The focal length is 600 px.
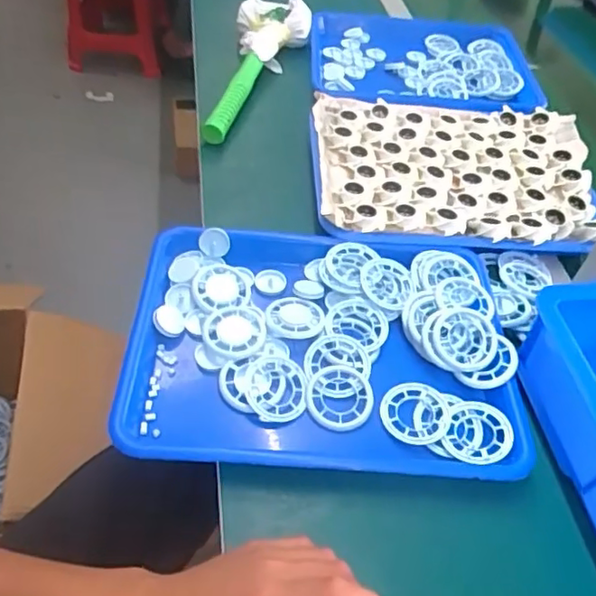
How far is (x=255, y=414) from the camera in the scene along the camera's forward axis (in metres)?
0.509

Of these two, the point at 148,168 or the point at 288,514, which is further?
the point at 148,168

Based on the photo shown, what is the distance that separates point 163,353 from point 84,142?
158.0cm

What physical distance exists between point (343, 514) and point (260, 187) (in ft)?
1.296

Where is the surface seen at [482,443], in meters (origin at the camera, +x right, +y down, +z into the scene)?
(0.152, 0.120, 0.504)

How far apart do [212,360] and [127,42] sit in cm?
219.4

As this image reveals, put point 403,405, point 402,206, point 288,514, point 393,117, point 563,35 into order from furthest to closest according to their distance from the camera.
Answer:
point 563,35, point 393,117, point 402,206, point 403,405, point 288,514

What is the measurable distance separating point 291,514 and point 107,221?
5.355 ft

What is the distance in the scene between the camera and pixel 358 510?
47.3 centimetres

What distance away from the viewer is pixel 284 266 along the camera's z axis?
62.9 cm

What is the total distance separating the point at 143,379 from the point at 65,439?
0.601 metres

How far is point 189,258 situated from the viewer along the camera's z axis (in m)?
0.608

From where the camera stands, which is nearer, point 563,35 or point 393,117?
point 393,117

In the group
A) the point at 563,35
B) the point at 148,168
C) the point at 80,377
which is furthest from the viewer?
the point at 148,168

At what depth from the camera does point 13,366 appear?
3.372ft

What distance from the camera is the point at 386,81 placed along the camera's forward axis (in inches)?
34.43

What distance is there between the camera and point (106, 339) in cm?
101.2

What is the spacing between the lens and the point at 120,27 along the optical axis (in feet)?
7.555

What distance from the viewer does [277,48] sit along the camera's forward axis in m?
0.920

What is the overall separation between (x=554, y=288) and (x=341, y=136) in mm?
332

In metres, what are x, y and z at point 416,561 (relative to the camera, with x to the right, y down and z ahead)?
(0.087, 0.194, 0.455)

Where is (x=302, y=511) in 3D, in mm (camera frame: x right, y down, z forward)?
(3, 163, 466)
